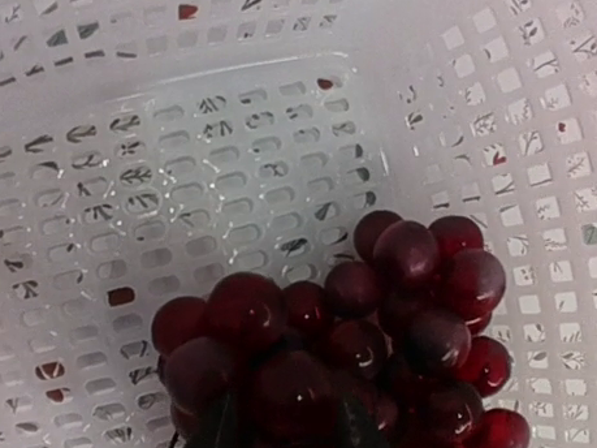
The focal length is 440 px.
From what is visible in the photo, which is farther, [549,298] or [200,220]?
[200,220]

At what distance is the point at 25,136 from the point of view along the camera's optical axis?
13.3 centimetres

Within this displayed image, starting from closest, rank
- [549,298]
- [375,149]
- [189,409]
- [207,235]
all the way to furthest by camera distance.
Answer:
[189,409] → [549,298] → [207,235] → [375,149]

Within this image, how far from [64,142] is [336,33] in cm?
10.8

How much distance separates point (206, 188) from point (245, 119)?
29mm

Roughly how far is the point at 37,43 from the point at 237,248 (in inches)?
3.75

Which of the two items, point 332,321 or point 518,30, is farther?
point 332,321

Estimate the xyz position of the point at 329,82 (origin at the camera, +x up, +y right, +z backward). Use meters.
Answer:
(0.056, 0.013, -0.169)

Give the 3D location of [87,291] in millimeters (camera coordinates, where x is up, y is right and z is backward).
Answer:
(-24, -71, -138)

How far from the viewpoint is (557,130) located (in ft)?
0.37

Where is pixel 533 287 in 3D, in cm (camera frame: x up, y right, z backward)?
(-2.2, 7.9, -13.4)

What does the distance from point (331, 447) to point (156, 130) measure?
0.12m

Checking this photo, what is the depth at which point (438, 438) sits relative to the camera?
0.11m

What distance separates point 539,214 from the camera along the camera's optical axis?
0.13 metres

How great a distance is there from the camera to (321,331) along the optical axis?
0.14 m

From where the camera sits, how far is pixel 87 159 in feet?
0.46

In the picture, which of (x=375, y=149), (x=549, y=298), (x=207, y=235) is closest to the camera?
(x=549, y=298)

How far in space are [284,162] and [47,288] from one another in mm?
96

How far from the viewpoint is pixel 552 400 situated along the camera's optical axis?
133mm

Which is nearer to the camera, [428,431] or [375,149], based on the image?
[428,431]

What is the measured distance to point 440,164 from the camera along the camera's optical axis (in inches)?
6.11

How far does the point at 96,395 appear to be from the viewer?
136 millimetres

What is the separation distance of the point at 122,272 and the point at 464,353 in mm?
112
